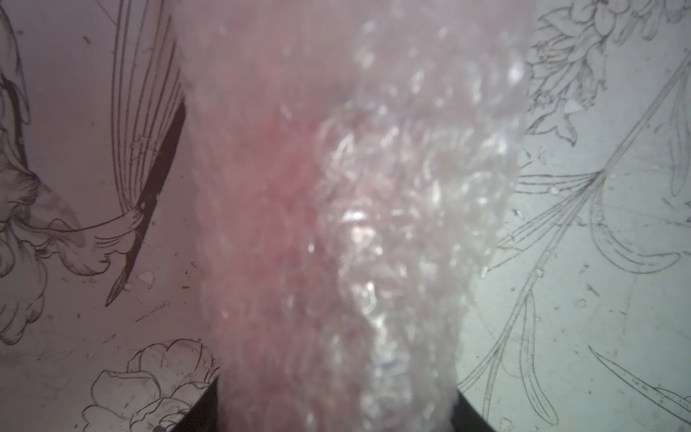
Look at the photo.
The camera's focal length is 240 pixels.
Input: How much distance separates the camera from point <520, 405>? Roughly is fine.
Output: Around 0.12 metres.
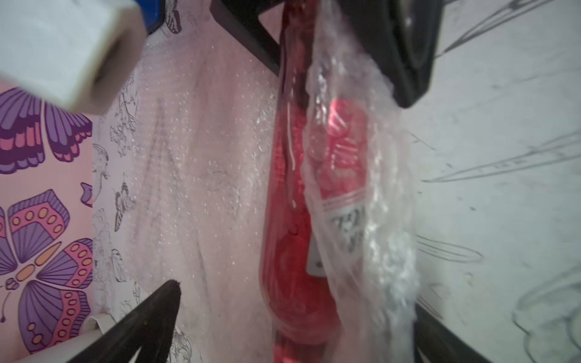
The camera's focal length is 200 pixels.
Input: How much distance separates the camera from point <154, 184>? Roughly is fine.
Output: Around 0.26 metres.
